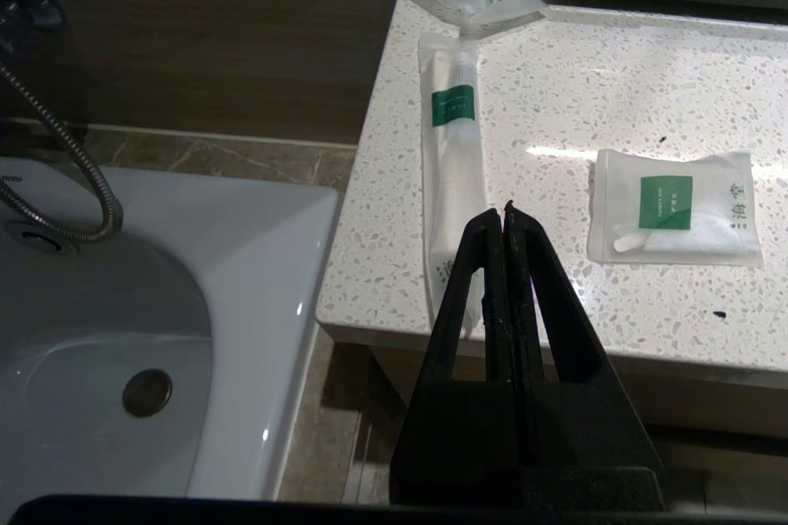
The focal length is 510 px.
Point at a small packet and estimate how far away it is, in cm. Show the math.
Location: (672, 208)
Edges: (592, 206), (754, 209)
Apparent size = sqrt((754 - 592)^2 + (209 - 206)^2) = 162 px
Actual size ≈ 8.6 cm
Distance from the camera = focal length * actual size / apparent size = 510 * 8.6 / 162 = 27.1 cm
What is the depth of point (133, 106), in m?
0.61
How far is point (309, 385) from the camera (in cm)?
49.7
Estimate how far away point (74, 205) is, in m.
0.57
